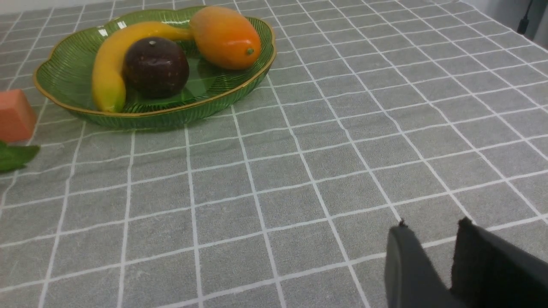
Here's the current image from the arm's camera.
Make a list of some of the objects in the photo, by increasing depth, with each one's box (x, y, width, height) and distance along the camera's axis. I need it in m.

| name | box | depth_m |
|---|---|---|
| green leaf | [0, 141, 40, 31] | 0.345 |
| orange block | [0, 89, 37, 54] | 0.363 |
| yellow banana | [92, 21, 100, 92] | 0.381 |
| dark purple fruit | [123, 37, 66, 61] | 0.388 |
| orange papaya | [189, 6, 72, 64] | 0.408 |
| green oval tray | [33, 6, 243, 123] | 0.415 |

